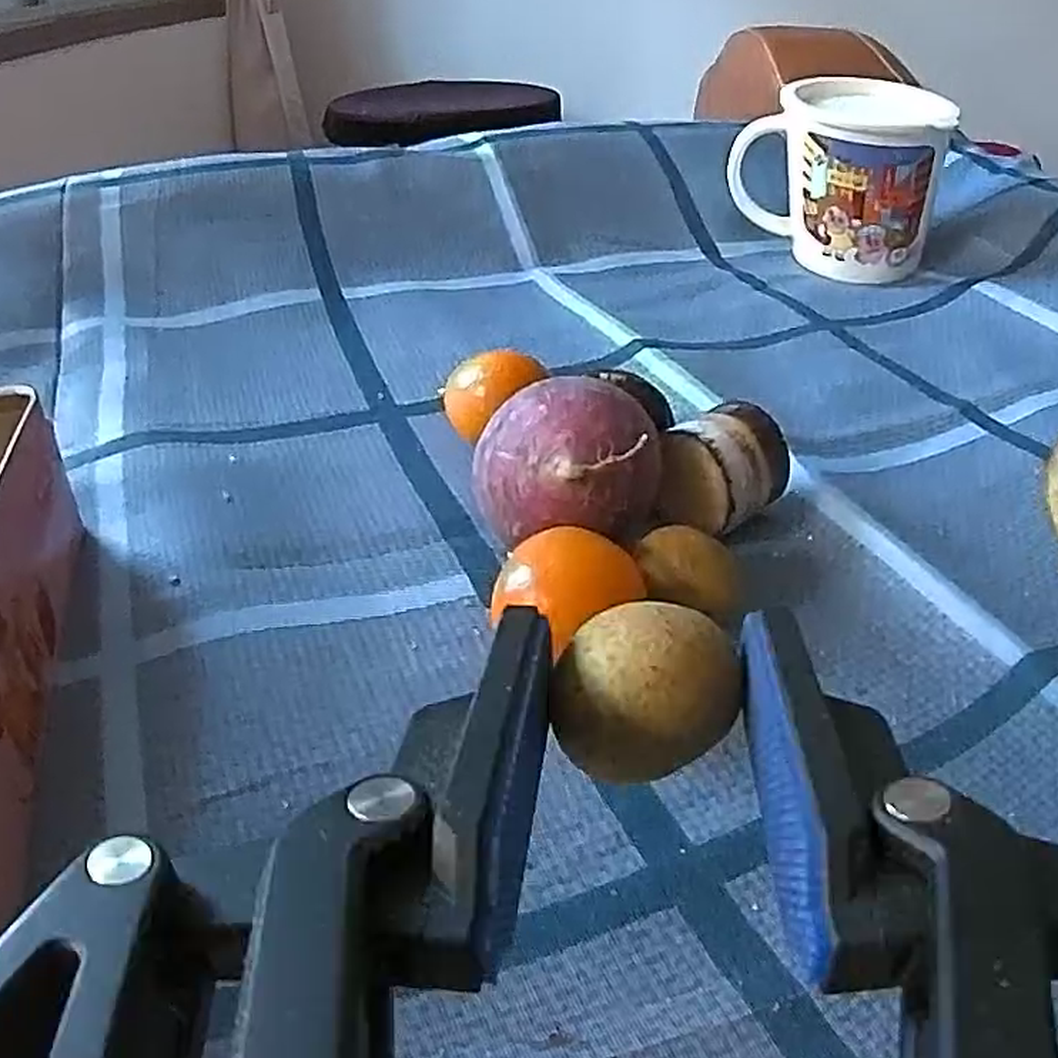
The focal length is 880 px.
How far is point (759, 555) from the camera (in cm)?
24.6
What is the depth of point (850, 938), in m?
0.065
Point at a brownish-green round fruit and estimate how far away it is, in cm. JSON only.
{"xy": [648, 673], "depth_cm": 10.8}
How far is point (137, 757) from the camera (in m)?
0.162
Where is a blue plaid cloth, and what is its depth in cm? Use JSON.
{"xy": [237, 340], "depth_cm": 34.7}
